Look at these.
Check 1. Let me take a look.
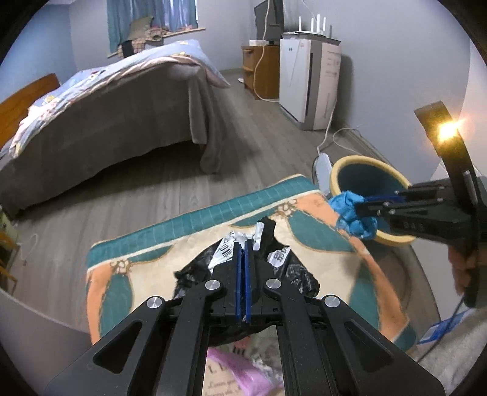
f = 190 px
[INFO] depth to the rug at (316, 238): 298 mm
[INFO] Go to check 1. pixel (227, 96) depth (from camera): 1556 mm
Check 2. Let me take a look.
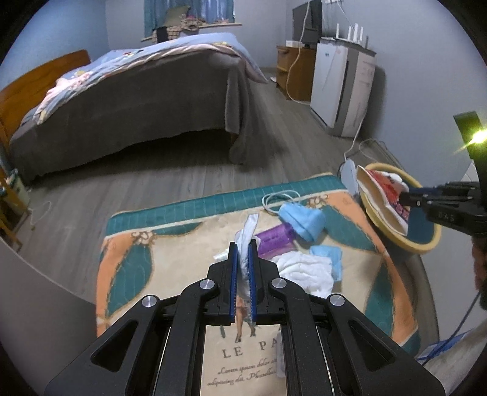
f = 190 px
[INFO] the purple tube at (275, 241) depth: 270 mm
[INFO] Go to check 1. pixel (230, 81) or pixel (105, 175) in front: Pixel (105, 175)
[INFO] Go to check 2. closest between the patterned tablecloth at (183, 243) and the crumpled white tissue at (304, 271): The crumpled white tissue
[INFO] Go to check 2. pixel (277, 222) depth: 316 mm
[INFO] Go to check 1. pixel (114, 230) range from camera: 605 mm
